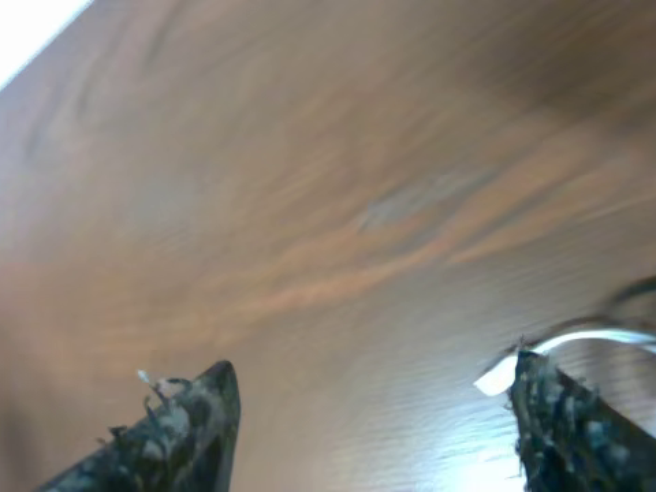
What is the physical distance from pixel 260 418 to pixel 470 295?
0.581ft

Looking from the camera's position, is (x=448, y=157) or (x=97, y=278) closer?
(x=448, y=157)

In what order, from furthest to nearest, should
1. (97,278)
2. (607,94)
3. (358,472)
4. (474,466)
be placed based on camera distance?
(97,278) → (358,472) → (474,466) → (607,94)

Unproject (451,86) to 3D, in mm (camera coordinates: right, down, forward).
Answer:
(72, -93, 252)

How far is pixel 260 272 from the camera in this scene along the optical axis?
0.323 metres

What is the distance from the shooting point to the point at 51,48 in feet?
1.516

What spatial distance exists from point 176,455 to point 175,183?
0.321 metres

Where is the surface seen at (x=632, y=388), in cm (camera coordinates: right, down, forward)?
(14.8, 7.0, 20.3)

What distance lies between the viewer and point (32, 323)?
1.558ft

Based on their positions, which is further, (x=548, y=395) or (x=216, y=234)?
(x=216, y=234)

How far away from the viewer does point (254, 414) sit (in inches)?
12.73

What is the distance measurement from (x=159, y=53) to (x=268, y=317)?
0.242 m

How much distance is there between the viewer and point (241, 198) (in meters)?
0.333

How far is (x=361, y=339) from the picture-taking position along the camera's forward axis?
11.04 inches

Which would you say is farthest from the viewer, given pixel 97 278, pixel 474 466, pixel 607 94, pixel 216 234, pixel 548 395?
pixel 97 278

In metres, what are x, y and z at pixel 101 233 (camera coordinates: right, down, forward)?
(-0.204, -0.012, 0.418)

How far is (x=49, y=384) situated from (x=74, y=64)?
0.312 m

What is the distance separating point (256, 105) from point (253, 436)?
0.784 feet

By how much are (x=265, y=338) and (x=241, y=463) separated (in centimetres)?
9.6

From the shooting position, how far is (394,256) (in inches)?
10.61

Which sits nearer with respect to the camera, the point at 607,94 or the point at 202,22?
the point at 607,94

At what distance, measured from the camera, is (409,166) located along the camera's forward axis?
26.5 centimetres

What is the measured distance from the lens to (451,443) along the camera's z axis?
0.249 metres
